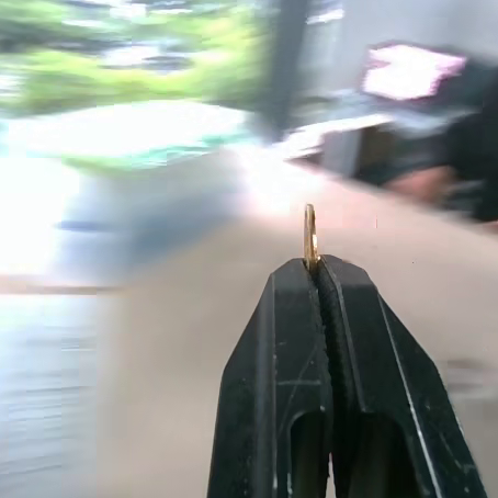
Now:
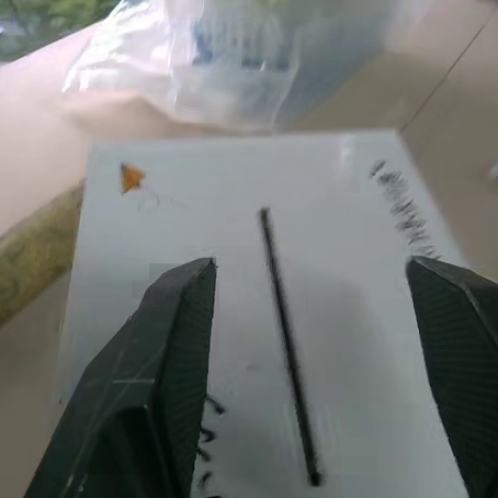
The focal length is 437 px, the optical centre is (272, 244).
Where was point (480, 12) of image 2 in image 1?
[322, 192]
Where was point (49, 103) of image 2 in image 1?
out of view
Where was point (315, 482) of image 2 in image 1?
out of view
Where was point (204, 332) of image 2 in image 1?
on the gripper
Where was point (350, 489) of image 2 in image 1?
out of view
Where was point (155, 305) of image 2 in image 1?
on the gripper
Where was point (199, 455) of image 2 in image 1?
on the gripper
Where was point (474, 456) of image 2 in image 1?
on the gripper
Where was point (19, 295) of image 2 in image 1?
out of view
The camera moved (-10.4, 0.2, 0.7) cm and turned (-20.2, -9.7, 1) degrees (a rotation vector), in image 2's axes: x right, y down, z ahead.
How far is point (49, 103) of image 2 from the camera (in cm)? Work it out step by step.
Match in image 1: out of view, so can't triangulate
Estimated depth ~ 37.5 cm
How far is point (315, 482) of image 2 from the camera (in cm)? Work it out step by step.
Match in image 1: out of view, so can't triangulate
Estimated depth ~ 10.0 cm
